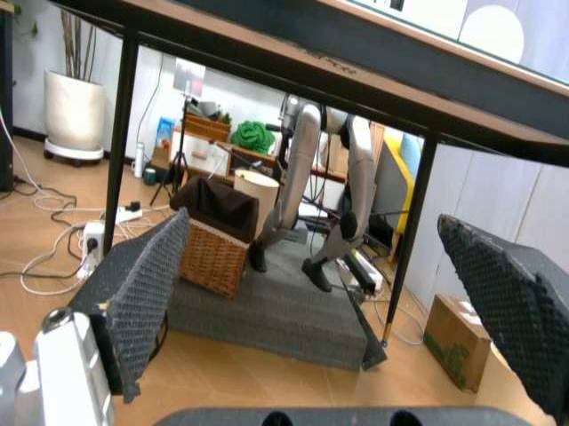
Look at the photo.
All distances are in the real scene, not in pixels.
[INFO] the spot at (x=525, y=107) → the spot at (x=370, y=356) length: 93.8 cm.
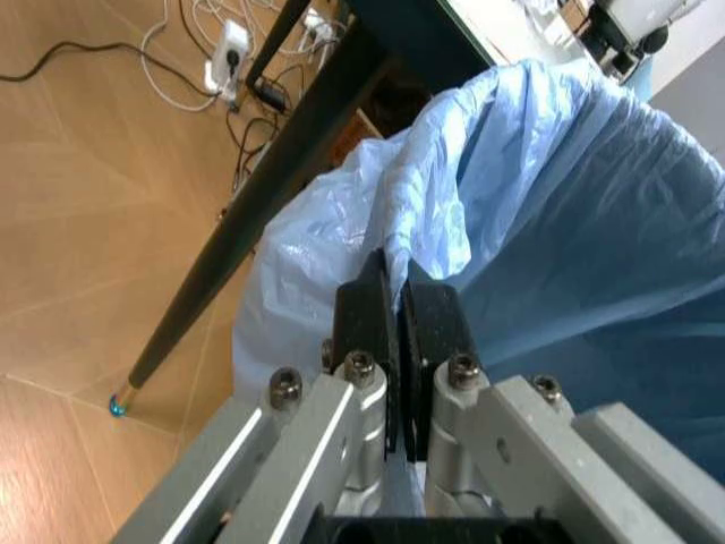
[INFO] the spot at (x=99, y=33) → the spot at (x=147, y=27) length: 14.3 cm.
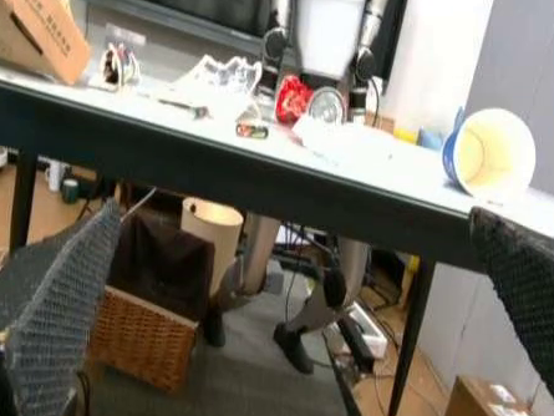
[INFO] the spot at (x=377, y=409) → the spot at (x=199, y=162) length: 144.0 cm.
